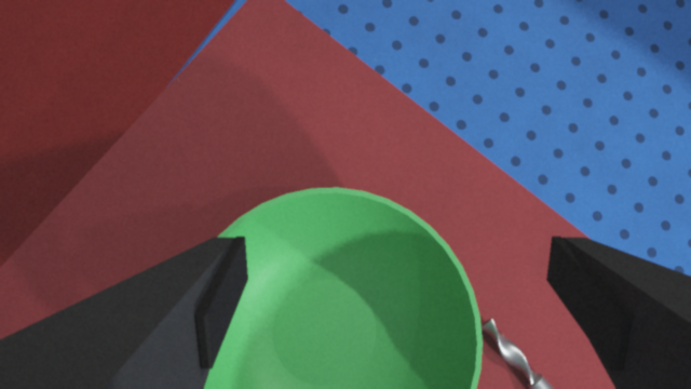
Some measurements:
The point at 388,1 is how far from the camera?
38.0 centimeters
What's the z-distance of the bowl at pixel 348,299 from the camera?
33.8 centimeters
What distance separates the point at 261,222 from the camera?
30.2 centimeters
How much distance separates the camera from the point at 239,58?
36.0 centimeters
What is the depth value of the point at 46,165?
125.5 centimeters
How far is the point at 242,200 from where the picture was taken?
34.5 centimeters
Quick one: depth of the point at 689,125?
39.0 centimeters
